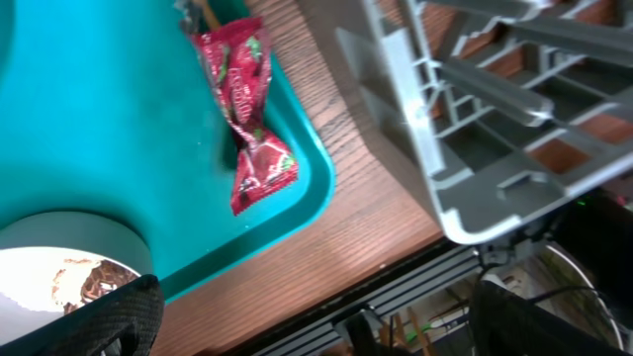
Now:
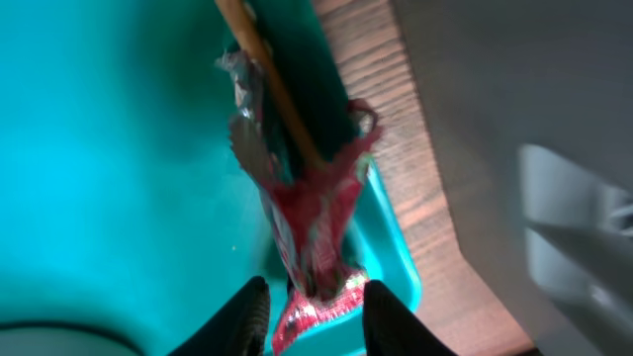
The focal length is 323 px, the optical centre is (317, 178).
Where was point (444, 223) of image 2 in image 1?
[348, 122]
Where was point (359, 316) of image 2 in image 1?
[300, 202]
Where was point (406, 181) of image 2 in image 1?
[312, 89]
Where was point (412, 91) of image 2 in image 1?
[303, 22]
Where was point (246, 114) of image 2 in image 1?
[187, 20]
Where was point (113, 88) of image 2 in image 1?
[110, 26]
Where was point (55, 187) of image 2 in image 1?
[76, 98]
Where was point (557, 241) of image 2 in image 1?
[366, 87]
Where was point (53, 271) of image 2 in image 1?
[76, 165]
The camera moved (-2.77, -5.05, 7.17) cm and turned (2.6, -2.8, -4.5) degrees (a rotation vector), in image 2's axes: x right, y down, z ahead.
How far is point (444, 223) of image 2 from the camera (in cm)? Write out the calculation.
In image 1: (348, 122)
Lens distortion: small
With the camera's turn undone = (348, 122) rotated by (-2.6, 2.8, 4.5) degrees = (367, 140)
Disparity in y = 140 - 223 = -83 px
Pixels from centre = 140 - 178 = -38 px
Depth = (focal length * move down - pixels from centre * move ahead) / disparity = (323 * (-5.05) - (-38) * 7.17) / (-83) = (-1631.15 - (-272.46)) / (-83) = -1358.69 / (-83) = 16.4 cm
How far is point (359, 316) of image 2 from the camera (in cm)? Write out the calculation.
In image 1: (300, 202)
Lens distortion: small
With the camera's turn undone = (300, 202) rotated by (-2.6, 2.8, 4.5) degrees = (313, 216)
Disparity in y = 216 - 316 = -100 px
Pixels from centre = 216 - 178 = 38 px
Depth = (focal length * move down - pixels from centre * move ahead) / disparity = (323 * (-5.05) - 38 * 7.17) / (-100) = (-1631.15 - 272.46) / (-100) = -1903.61 / (-100) = 19.0 cm
